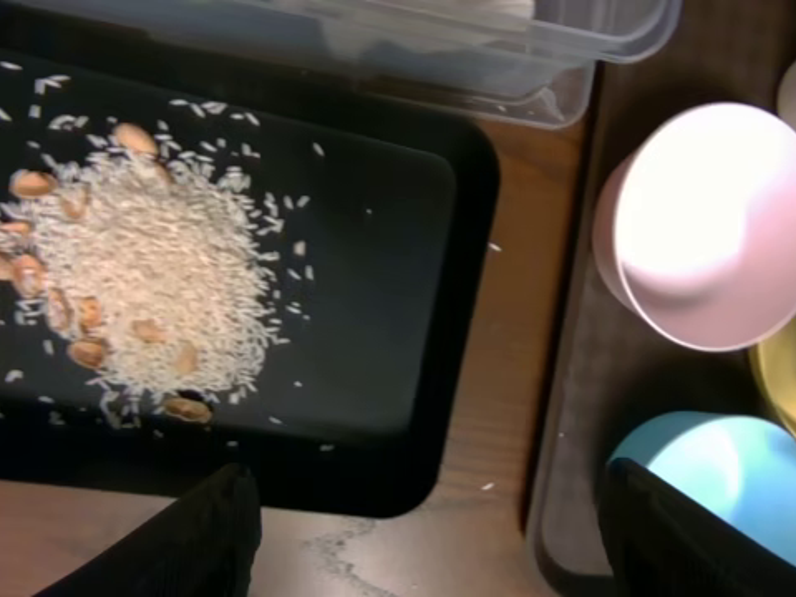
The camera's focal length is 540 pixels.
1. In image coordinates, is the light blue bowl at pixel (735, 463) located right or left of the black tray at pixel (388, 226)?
right
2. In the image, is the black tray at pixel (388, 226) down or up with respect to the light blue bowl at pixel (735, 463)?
up
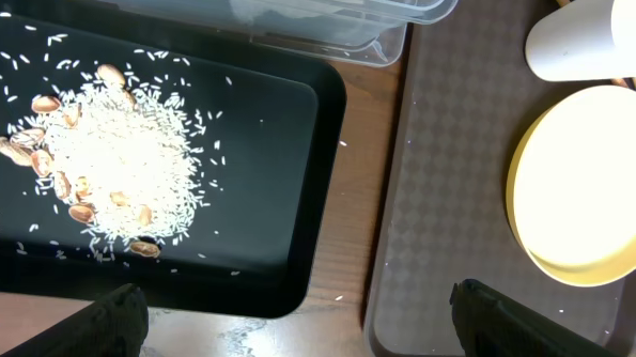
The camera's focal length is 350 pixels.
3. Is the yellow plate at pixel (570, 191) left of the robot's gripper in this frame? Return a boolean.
false
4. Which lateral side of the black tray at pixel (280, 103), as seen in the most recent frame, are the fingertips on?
right
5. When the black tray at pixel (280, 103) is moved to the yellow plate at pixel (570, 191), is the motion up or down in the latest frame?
down
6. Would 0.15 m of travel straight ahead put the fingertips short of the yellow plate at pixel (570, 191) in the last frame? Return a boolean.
true
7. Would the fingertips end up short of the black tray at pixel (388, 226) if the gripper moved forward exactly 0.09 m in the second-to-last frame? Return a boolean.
true
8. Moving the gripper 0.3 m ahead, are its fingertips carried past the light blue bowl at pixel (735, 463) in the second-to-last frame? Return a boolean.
true
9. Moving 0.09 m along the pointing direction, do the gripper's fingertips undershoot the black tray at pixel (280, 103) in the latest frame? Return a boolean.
true
